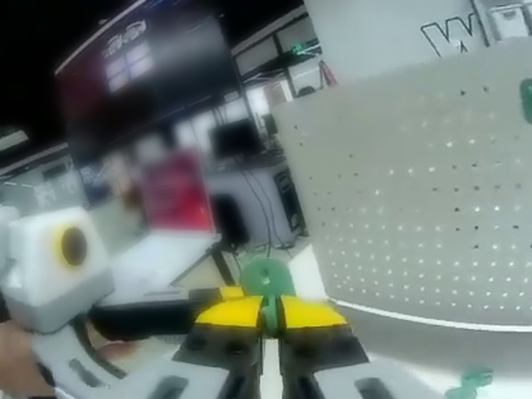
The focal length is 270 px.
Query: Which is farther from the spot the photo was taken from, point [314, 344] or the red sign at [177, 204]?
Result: The red sign at [177, 204]
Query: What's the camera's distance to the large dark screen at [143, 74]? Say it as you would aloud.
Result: Five hundred fifty-three millimetres
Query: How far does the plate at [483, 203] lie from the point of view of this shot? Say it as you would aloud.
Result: Two hundred twenty-nine millimetres
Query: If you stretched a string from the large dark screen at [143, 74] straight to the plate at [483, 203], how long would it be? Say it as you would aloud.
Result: Seven hundred millimetres
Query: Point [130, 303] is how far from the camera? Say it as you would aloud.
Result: One hundred fifty-nine millimetres
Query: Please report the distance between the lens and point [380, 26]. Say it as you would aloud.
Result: Two thousand eighty-two millimetres
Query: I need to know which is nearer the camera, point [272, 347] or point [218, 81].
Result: Point [272, 347]
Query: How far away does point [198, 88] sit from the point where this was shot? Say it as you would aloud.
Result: Five hundred thirty-six millimetres
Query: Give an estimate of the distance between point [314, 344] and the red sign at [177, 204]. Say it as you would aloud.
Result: Seven hundred twenty millimetres
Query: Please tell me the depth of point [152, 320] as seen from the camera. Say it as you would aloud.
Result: One hundred sixty-one millimetres
